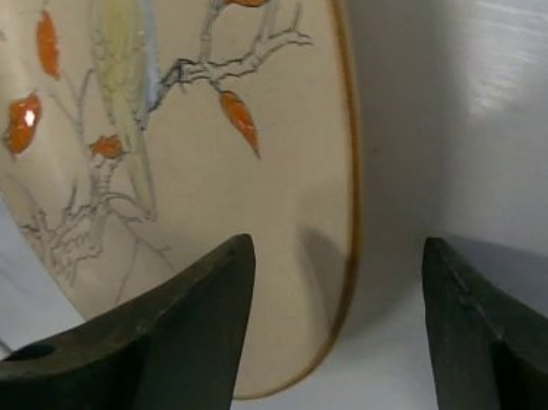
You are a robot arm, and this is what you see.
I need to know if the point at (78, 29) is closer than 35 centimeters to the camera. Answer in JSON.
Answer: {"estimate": true}
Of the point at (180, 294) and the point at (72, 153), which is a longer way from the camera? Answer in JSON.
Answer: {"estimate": "point at (72, 153)"}
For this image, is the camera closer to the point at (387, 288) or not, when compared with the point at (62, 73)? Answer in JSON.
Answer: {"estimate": true}
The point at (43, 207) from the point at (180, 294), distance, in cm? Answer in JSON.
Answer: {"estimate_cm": 16.9}
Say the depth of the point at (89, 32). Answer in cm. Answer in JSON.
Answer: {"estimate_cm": 20.5}
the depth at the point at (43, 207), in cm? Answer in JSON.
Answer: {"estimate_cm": 25.4}
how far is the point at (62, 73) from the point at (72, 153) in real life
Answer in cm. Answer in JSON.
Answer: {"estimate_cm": 3.1}
